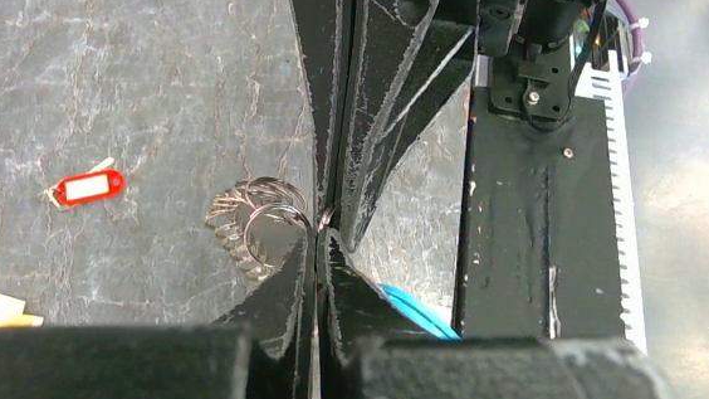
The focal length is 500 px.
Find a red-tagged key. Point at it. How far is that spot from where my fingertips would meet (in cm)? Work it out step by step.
Where the fingertips would meet: at (317, 239), depth ~ 14.9 cm
Red-tagged key: at (96, 185), depth ~ 36.8 cm
Forward = object depth - fingertip depth = 36.8 - 14.9 = 21.9 cm
Right of the fingertips ~ -16.8 cm
Down from the fingertips ~ -1.3 cm
Straight-line distance = sqrt(forward**2 + right**2 + down**2) = sqrt(21.9**2 + (-16.8)**2 + (-1.3)**2) = 27.6 cm
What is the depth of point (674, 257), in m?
0.365
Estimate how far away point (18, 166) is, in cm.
37.5
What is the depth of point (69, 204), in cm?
36.1
